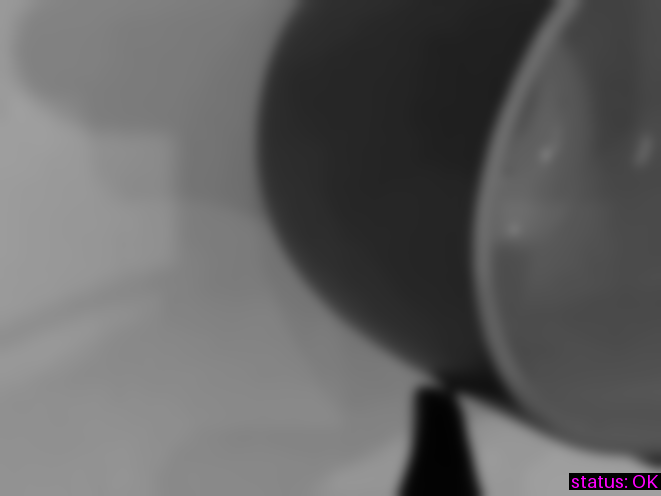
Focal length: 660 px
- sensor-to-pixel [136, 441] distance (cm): 16
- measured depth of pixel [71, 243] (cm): 14
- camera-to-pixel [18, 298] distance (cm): 14
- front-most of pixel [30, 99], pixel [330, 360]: pixel [30, 99]
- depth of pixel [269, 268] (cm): 16
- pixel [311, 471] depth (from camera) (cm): 18
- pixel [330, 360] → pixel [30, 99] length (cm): 9
